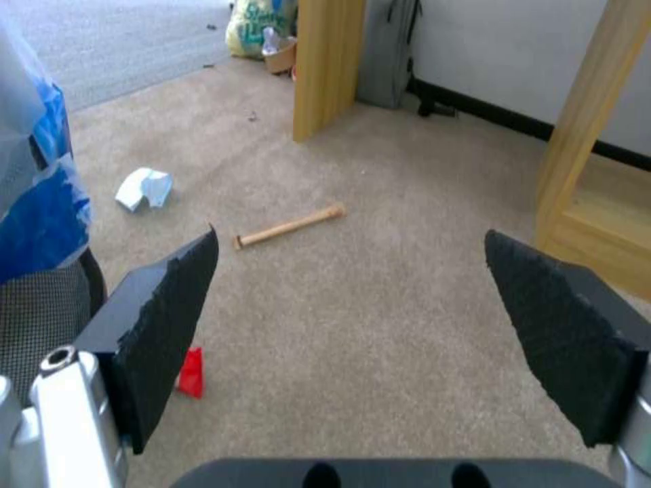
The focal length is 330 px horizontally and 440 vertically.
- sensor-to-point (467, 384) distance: 0.507 m.
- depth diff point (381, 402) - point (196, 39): -1.077 m.
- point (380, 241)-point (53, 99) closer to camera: Point (53, 99).
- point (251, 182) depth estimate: 0.808 m.
